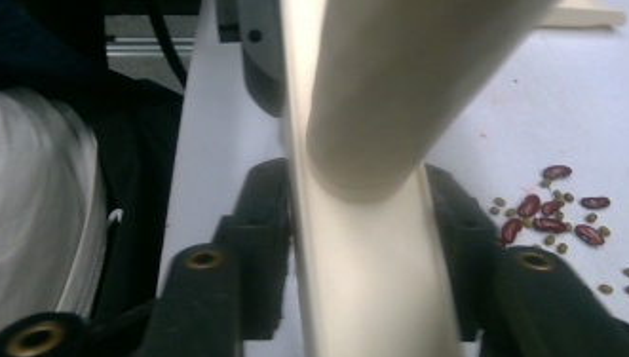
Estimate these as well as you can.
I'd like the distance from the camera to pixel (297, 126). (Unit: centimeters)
The depth is 9.9 centimeters.
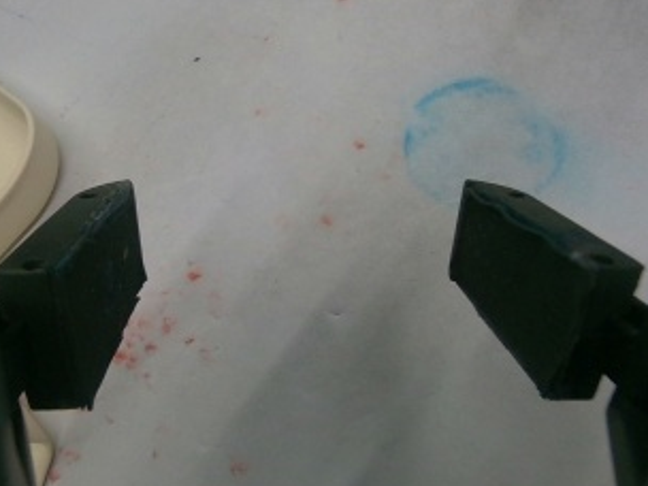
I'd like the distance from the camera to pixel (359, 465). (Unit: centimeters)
The depth is 11.6 centimeters.
